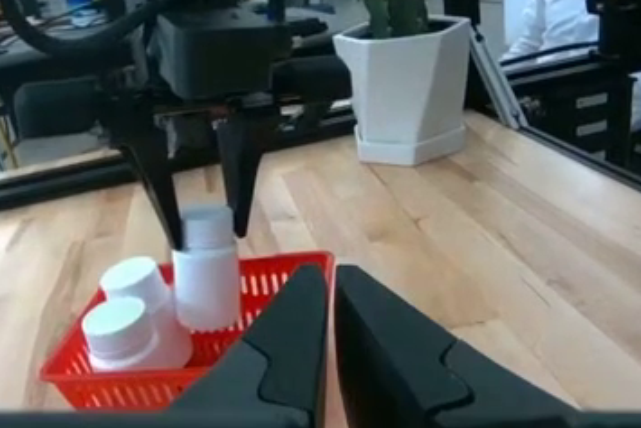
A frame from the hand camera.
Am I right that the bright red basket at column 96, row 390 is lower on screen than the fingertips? Yes.
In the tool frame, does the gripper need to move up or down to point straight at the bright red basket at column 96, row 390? Down.
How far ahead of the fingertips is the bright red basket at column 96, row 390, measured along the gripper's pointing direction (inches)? 6.0 inches.
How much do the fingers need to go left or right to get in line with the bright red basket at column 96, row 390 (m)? Left: 0.104 metres.
